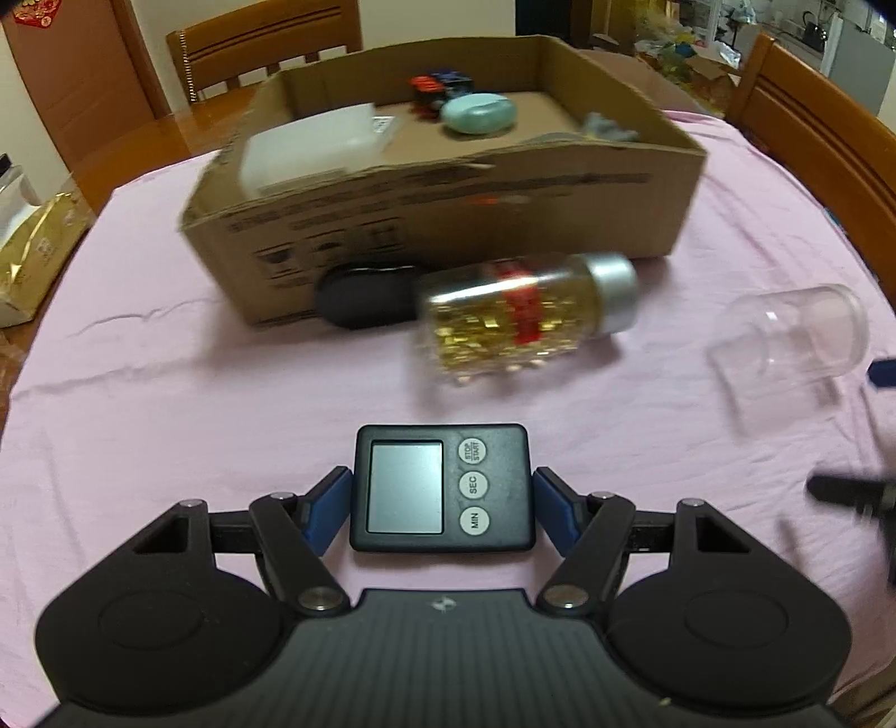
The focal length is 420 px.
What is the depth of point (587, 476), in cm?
16.3
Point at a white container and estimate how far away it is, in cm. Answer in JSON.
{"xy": [308, 149], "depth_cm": 20.5}
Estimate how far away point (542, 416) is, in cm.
17.9
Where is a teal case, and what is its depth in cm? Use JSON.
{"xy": [479, 112], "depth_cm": 26.5}
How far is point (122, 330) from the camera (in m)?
0.224
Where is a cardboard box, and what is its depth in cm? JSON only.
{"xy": [448, 224], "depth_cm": 17.8}
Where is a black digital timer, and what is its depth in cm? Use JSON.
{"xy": [441, 486], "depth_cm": 14.3}
